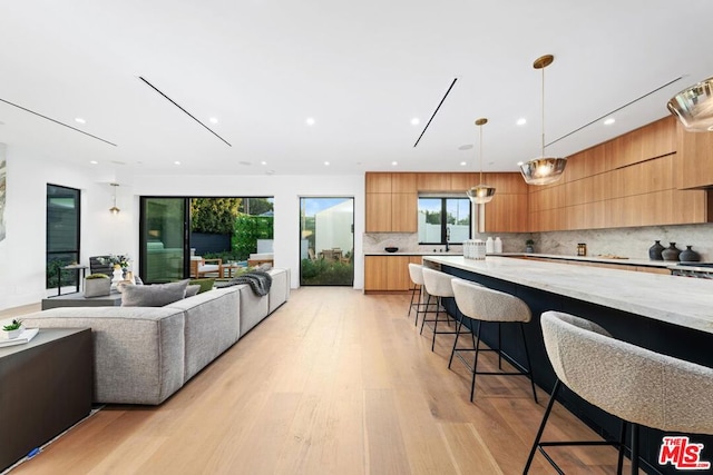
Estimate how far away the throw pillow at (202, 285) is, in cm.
326.0
